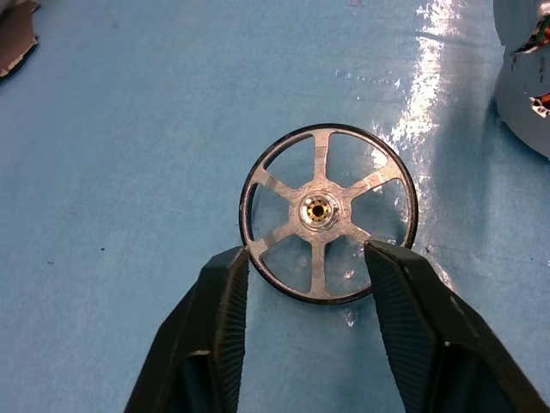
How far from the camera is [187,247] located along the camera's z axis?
0.191 meters

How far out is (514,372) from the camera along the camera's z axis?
60mm

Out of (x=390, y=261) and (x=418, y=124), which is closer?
(x=390, y=261)

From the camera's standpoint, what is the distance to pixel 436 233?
0.533ft

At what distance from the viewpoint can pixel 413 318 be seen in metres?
0.070

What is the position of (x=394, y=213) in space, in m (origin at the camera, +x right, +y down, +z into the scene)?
(0.059, 0.002, 0.169)

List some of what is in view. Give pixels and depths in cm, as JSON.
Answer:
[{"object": "spoked rotor", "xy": [328, 214], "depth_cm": 15.2}]

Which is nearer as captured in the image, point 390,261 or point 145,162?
point 390,261

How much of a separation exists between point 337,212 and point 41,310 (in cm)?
18.6

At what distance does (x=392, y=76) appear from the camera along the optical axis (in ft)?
0.661

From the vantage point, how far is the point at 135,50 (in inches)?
10.56

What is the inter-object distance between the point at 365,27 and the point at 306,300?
0.593 feet

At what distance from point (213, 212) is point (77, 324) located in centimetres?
10.2

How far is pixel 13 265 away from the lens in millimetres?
217

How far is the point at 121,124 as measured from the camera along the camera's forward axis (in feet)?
0.785

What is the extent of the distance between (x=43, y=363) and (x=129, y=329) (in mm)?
57

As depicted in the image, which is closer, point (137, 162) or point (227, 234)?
point (227, 234)

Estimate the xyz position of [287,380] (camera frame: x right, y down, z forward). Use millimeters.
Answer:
(5, 79, 156)
